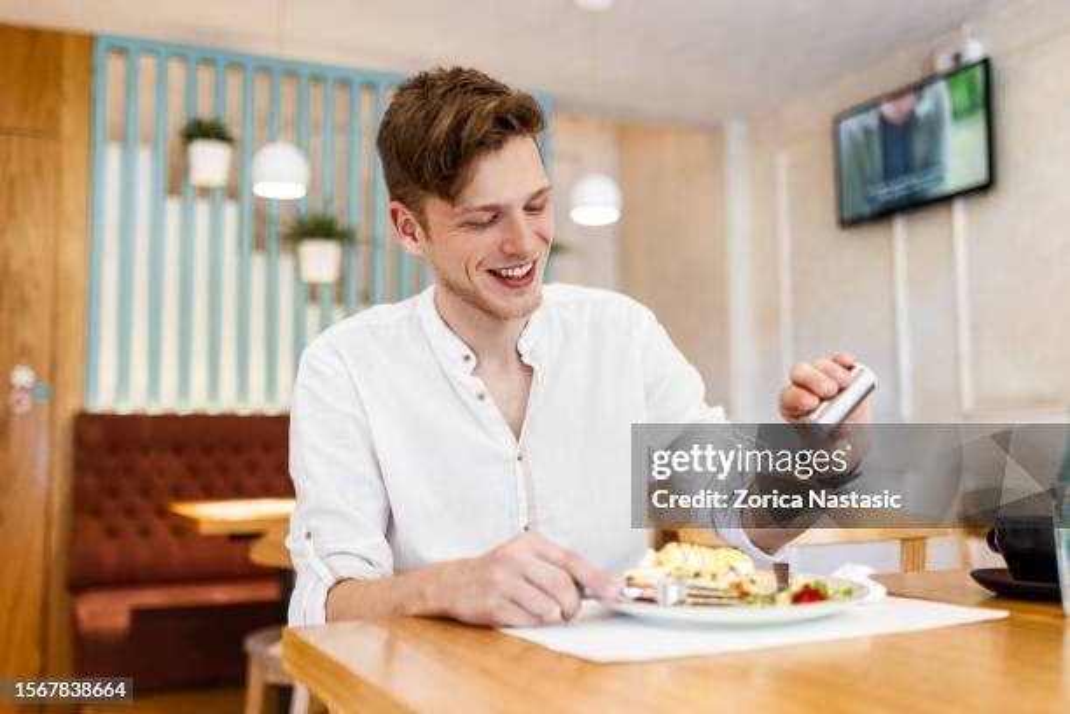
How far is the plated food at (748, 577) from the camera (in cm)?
98.7
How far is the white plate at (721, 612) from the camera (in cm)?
90.0
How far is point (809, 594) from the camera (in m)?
0.985
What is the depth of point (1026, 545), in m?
1.149
